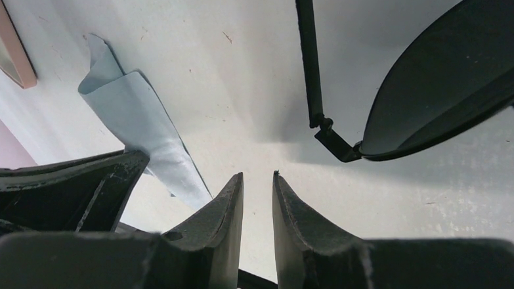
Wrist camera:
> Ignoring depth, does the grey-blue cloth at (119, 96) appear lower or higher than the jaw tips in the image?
higher
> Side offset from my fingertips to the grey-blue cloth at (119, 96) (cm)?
left 10.0 centimeters
